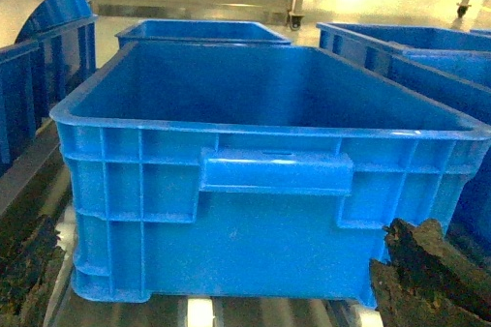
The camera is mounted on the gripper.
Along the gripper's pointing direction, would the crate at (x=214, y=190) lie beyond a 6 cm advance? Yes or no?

yes

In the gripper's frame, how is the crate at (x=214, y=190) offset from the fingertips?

right: 0.9 cm, down: 9.0 cm, forward: 13.7 cm

